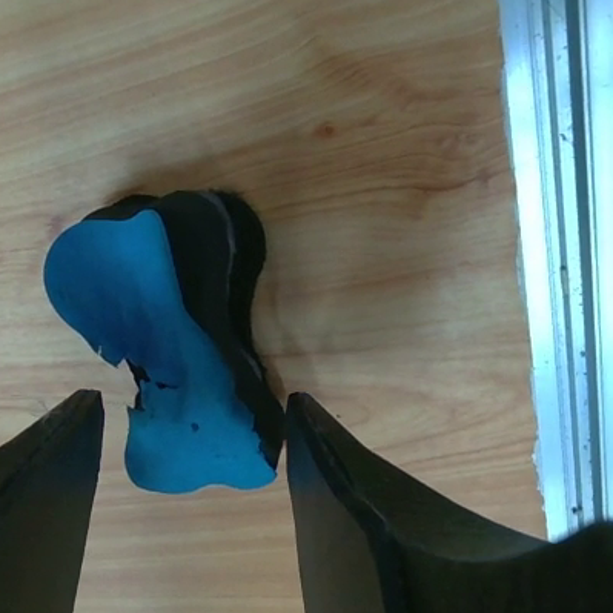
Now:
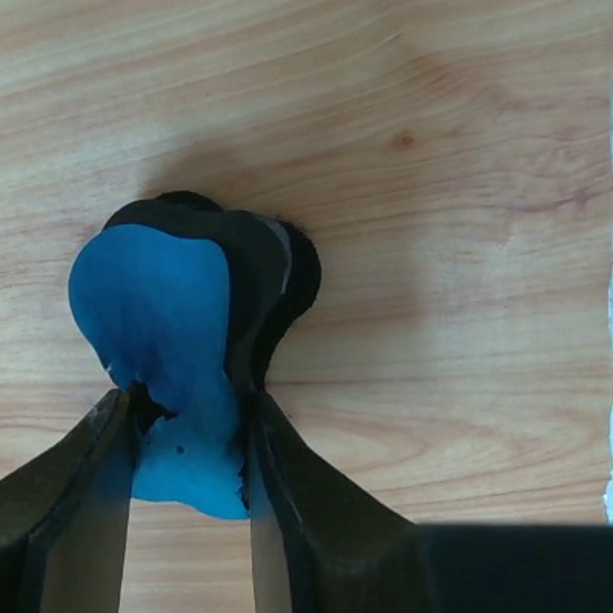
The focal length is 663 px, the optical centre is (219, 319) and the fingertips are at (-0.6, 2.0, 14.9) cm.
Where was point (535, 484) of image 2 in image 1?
[470, 446]
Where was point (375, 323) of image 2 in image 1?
[318, 297]
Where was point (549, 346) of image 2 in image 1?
[469, 314]
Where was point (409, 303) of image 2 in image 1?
[346, 277]
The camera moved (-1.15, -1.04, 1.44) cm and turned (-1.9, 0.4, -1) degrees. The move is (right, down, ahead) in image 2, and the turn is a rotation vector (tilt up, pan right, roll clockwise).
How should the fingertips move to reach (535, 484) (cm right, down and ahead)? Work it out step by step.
Match in image 1: (470, 446)
Lens distortion: small
With the camera's turn undone = (470, 446) rotated by (1.9, -0.4, 1) degrees = (461, 427)
Disparity in x = 461 − 535 = -74 px
Pixels from centre = 461 − 219 = 242 px
Depth = (focal length × move right − pixels from centre × move ahead) / disparity = (663 × (-1.15) − 242 × 1.44) / (-74) = (-762.45 − 348.48) / (-74) = -1110.93 / (-74) = 15.0 cm
Right of the camera = (x − centre x) × depth / focal length = (535 − 219) × 15.0 / 663 = 7.1 cm
Down from the camera = (y − centre y) × depth / focal length = (484 − 319) × 15.0 / 663 = 3.7 cm
From the fingertips = (right, down, depth) − fingertips = (7.1, 3.7, 15.0) − (-0.6, 2.0, 14.9) = (7.7, 1.7, 0.1) cm
Would the fingertips close on that exact spot? no
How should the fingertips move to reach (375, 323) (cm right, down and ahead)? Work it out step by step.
Match in image 1: (318, 297)
Lens distortion: small
With the camera's turn undone = (318, 297) rotated by (1.9, -0.4, 1) degrees = (314, 277)
Disparity in x = 314 − 375 = -61 px
Pixels from centre = 314 − 219 = 95 px
Depth = (focal length × move right − pixels from centre × move ahead) / disparity = (663 × (-1.15) − 95 × 1.44) / (-61) = (-762.45 − 136.8) / (-61) = -899.25 / (-61) = 14.7 cm
Right of the camera = (x − centre x) × depth / focal length = (375 − 219) × 14.7 / 663 = 3.5 cm
Down from the camera = (y − centre y) × depth / focal length = (323 − 319) × 14.7 / 663 = 0.1 cm
From the fingertips = (right, down, depth) − fingertips = (3.5, 0.1, 14.7) − (-0.6, 2.0, 14.9) = (4.1, -1.9, -0.2) cm
Would the fingertips close on that exact spot? maybe
